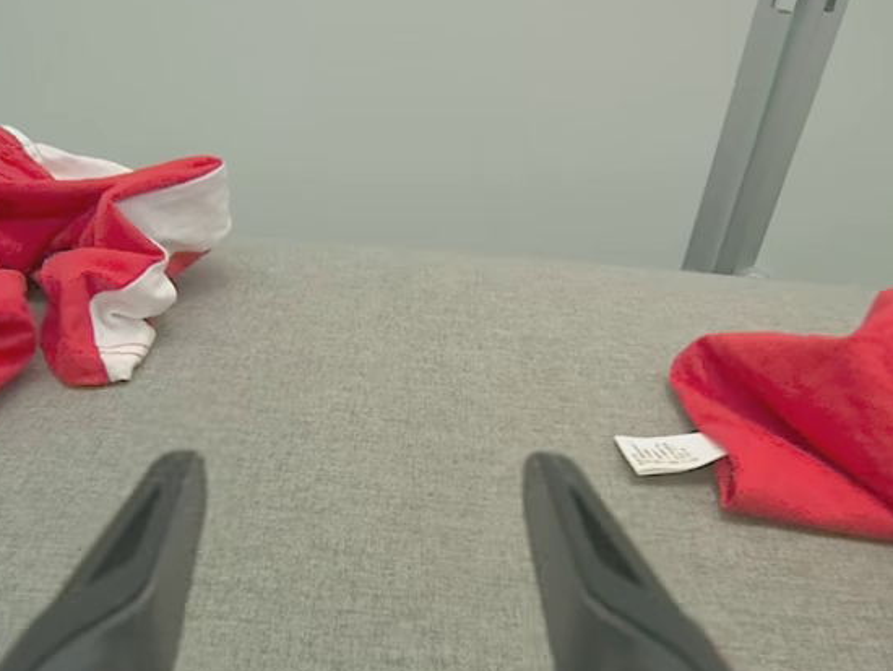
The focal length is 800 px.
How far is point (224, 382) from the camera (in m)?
0.30
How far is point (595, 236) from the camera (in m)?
0.70
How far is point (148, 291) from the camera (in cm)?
30.8
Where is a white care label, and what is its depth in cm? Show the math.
Pixel: (661, 454)
Edge pixels: (624, 456), (727, 451)
Size in pixels = √((727 − 624)² + (456 − 451)²) = 103 px
Real size ≈ 3.5 cm
Distance = focal length × real size ÷ size in pixels = 800 × 3.5 ÷ 103 = 27.2 cm
